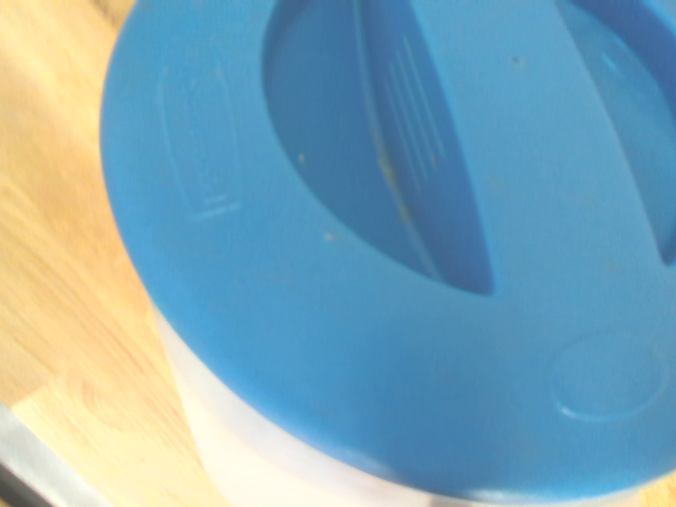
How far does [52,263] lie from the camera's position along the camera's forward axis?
15.31 inches

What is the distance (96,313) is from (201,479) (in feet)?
0.46

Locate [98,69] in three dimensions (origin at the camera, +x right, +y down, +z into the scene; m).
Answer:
(-0.136, -0.101, 0.365)

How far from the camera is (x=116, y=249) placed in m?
0.40

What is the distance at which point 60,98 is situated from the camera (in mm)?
365

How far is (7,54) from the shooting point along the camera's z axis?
35.1cm

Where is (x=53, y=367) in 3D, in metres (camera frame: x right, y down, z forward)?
(-0.179, 0.075, 0.405)

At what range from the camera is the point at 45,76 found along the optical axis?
1.180 feet

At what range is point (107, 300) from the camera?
40.2 centimetres

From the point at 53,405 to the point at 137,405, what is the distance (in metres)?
0.05

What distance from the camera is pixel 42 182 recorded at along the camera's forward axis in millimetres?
375

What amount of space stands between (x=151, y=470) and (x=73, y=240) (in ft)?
0.55

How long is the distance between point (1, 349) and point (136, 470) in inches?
4.71

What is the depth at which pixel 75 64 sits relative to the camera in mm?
362

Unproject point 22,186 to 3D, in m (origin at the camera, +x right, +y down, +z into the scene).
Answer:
(-0.182, -0.036, 0.373)

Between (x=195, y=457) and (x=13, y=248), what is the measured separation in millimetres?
182

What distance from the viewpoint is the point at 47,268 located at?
0.39 metres

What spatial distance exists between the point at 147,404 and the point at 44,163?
0.17 metres
